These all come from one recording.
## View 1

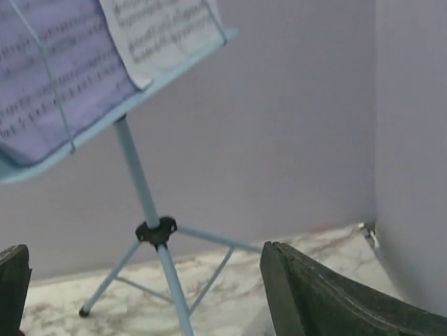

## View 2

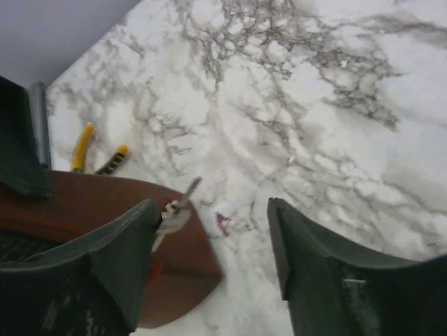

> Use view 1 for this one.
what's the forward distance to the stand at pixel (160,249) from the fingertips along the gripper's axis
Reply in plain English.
Along the tool axis, the stand at pixel (160,249) sits beyond the tool tip by 9.8 inches.
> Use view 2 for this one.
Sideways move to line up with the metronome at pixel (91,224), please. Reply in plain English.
The left-right offset of the metronome at pixel (91,224) with respect to the end effector is 3.0 inches left.
